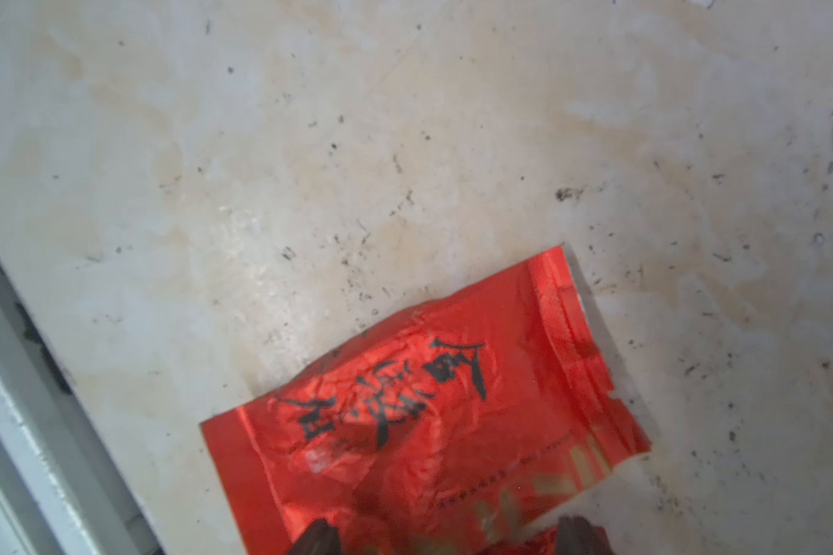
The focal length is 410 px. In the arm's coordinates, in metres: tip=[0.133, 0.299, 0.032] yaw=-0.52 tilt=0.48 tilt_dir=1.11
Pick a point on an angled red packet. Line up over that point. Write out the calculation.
Angled red packet: at (453, 423)
Going straight down, the gripper lands at: (453, 527)
Error right in the picture ≈ 0.000 m
Error up in the picture ≈ 0.023 m
Picture right, in the arm's axes = (cos(yaw), sin(yaw)) = (cos(-0.52), sin(-0.52)) = (0.868, -0.497)
Picture up, in the arm's axes = (-sin(yaw), cos(yaw)) = (0.497, 0.868)
Move = error right × picture right + error up × picture up = 0.000 × (0.868, -0.497) + 0.023 × (0.497, 0.868) = (0.011, 0.020) m
Target = tip + move = (0.133, 0.299) + (0.011, 0.020) = (0.144, 0.319) m
Distance to move = √(0.011² + 0.020²) = 0.023 m
Lined up before moving (within 0.02 m)? 0.023 ≥ 0.02, so no
